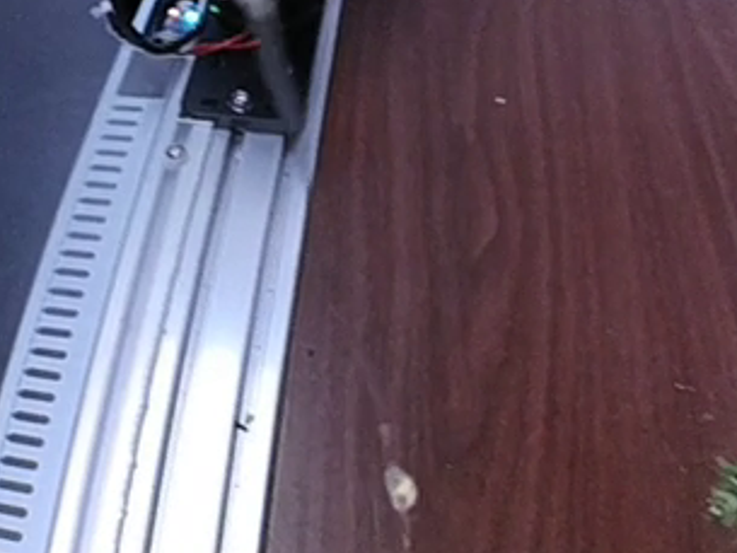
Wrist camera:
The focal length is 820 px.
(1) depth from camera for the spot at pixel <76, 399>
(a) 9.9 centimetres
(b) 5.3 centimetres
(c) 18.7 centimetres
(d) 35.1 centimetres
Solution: (d)
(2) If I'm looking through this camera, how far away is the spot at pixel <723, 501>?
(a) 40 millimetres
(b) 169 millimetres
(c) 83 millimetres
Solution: (b)
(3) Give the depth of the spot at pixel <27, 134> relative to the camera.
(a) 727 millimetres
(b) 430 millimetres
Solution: (b)
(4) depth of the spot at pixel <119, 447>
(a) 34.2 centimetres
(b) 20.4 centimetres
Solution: (a)
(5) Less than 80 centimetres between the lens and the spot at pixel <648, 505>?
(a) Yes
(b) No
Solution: (a)
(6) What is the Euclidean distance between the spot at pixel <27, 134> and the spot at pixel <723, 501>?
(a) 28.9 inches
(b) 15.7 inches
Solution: (b)
